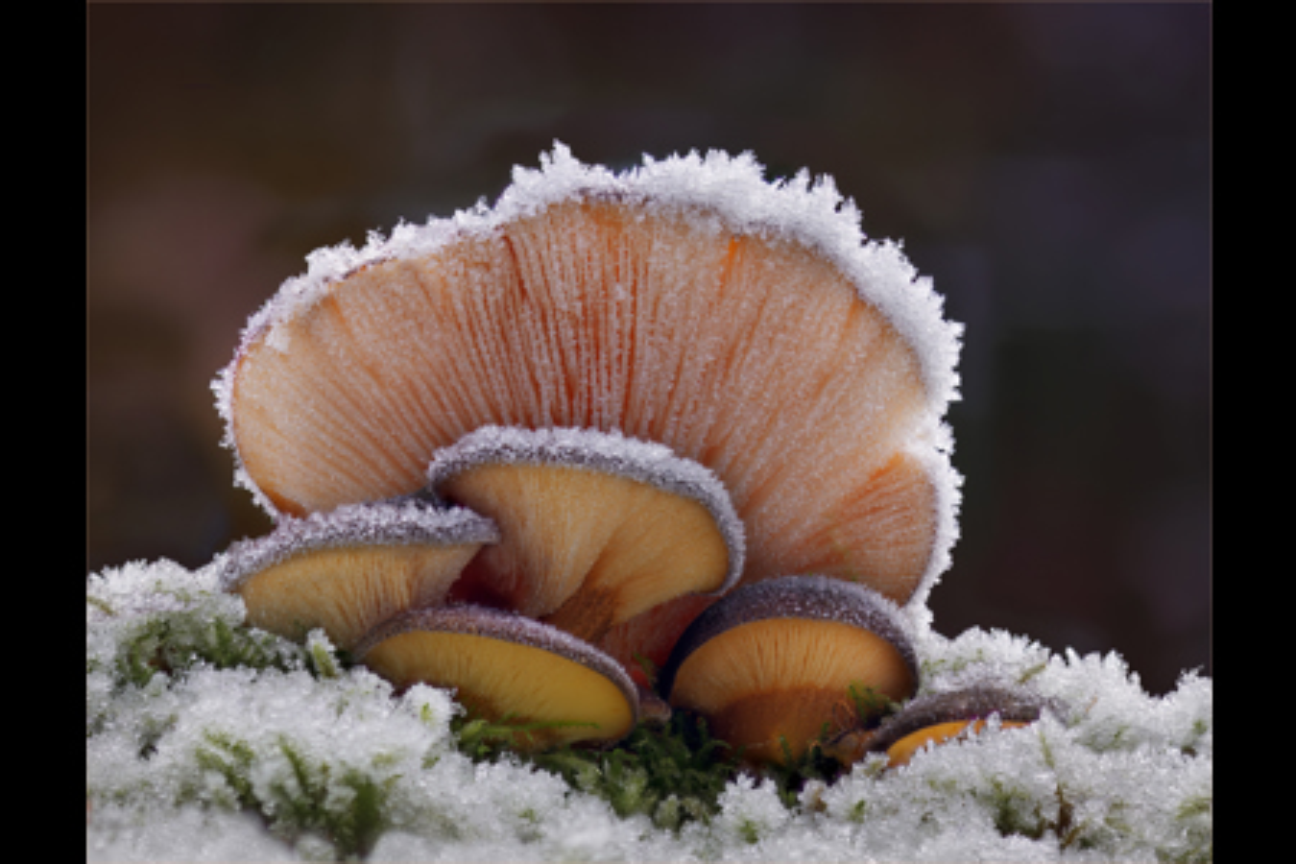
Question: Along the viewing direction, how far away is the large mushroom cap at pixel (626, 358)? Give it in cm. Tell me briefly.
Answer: Somewhere near 12.0 centimetres.

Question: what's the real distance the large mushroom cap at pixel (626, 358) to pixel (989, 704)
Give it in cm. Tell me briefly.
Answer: It comes to 4.1 centimetres.

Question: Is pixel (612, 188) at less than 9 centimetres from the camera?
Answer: No

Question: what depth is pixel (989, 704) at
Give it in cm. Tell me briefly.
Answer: Close to 10.6 centimetres.

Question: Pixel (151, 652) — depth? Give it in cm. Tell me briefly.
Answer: Depth: 10.9 centimetres.

